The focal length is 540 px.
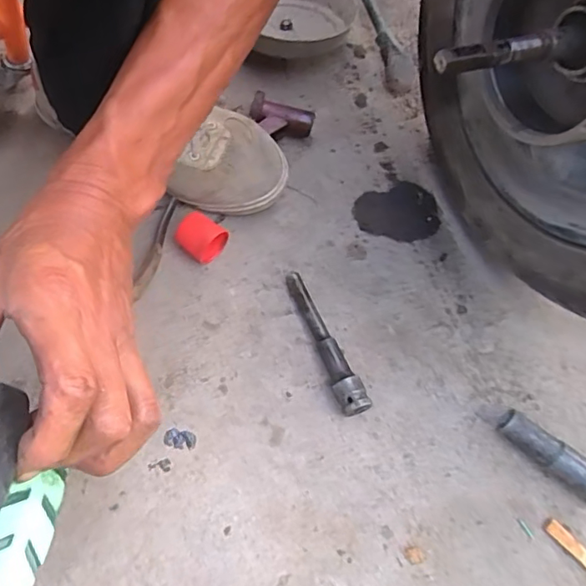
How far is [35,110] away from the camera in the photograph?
48.9 cm

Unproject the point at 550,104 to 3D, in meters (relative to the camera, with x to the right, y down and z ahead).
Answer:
(0.175, -0.135, 0.401)

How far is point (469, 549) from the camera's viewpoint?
1.335 ft

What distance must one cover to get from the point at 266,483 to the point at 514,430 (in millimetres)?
184

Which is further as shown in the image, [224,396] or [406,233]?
[406,233]

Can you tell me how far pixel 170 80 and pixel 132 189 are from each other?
6.4 centimetres

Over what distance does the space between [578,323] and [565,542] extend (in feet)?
0.58

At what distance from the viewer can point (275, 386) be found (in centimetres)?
42.8

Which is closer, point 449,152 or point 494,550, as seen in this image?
point 494,550

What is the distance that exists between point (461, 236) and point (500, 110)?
0.15m

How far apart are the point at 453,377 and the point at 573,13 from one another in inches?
10.53

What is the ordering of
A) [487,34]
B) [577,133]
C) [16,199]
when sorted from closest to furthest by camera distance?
[577,133] < [487,34] < [16,199]

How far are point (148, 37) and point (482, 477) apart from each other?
14.82 inches

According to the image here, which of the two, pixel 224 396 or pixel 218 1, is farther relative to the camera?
pixel 224 396

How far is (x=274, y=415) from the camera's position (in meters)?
0.42

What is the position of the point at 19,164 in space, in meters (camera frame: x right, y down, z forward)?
(-0.269, -0.126, 0.478)

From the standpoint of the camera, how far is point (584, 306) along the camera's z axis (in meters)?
0.42

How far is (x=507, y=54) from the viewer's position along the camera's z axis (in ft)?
1.09

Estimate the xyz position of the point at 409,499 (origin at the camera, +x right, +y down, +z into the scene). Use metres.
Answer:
(0.075, 0.141, 0.411)

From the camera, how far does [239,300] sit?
0.46 meters

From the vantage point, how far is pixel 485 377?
1.532ft

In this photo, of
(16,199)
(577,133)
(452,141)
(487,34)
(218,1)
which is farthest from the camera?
(452,141)

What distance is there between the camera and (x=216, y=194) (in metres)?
0.47
